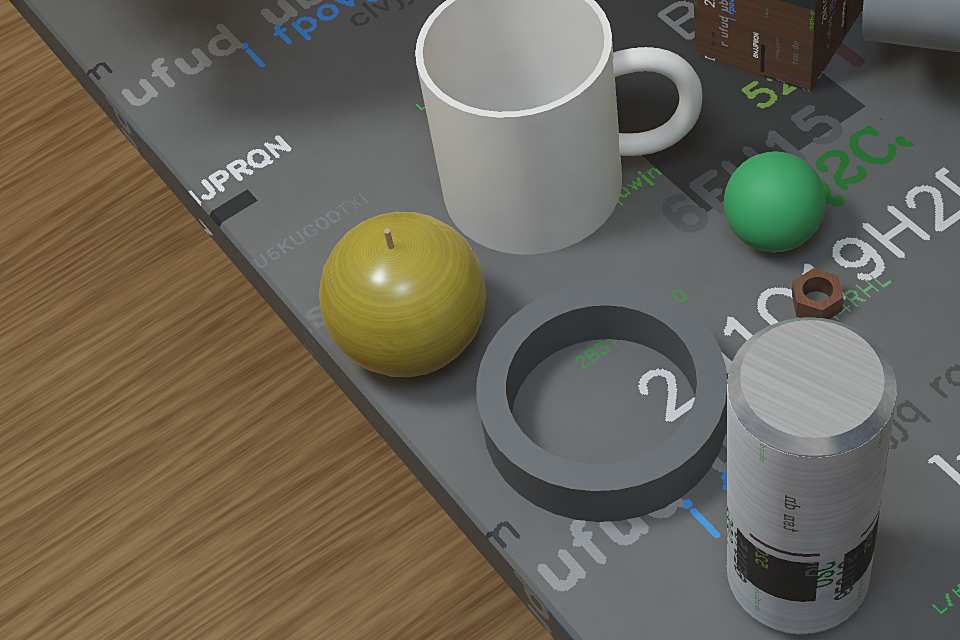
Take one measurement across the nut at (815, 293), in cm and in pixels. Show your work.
Real span ≈ 2.0 cm
Endpoints: (792, 293), (842, 293)
Span in the image = 842 - 792 = 50 px
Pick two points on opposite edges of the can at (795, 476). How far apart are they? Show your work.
Real span ≈ 5.1 cm
Endpoints: (727, 476), (884, 476)
Span in the image = 884 - 727 = 157 px
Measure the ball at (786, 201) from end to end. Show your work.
Real span ≈ 4.2 cm
Endpoints: (724, 201), (825, 201)
Span in the image = 825 - 724 = 101 px
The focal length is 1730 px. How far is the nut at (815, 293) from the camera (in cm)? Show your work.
Distance from the camera = focal length * real span / span in the image = 1730 * 2.0 / 50 = 69.2 cm
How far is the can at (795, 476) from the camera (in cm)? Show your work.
Distance from the camera = focal length * real span / span in the image = 1730 * 5.1 / 157 = 56.2 cm
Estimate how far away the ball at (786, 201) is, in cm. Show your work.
Distance from the camera = focal length * real span / span in the image = 1730 * 4.2 / 101 = 71.9 cm
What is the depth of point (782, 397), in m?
0.545
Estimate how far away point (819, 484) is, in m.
0.549
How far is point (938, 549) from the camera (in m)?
0.655
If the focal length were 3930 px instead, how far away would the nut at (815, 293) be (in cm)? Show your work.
Distance from the camera = focal length * real span / span in the image = 3930 * 2.0 / 50 = 157.2 cm
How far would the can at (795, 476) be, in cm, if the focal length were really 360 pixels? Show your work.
Distance from the camera = focal length * real span / span in the image = 360 * 5.1 / 157 = 11.7 cm
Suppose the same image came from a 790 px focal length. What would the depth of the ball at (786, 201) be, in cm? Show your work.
Distance from the camera = focal length * real span / span in the image = 790 * 4.2 / 101 = 32.9 cm
